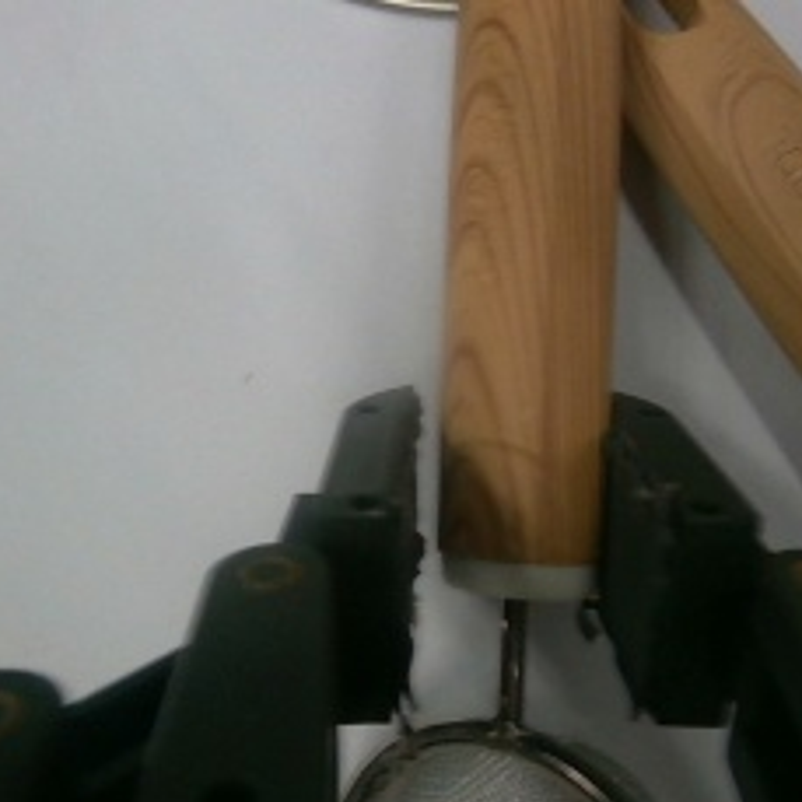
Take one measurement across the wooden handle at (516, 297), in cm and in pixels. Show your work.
Physical size ≈ 1.9 cm
Edges: (450, 295), (611, 301)
Size in pixels = √((611 − 450)² + (301 − 295)²) = 161 px
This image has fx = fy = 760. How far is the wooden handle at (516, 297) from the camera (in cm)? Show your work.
Depth = focal length × physical size / size in pixels = 760 × 1.9 / 161 = 9.0 cm
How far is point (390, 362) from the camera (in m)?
0.13
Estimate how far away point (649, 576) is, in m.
0.08
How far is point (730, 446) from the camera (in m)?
0.12
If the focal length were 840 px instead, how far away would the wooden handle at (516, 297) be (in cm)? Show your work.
Depth = focal length × physical size / size in pixels = 840 × 1.9 / 161 = 9.9 cm
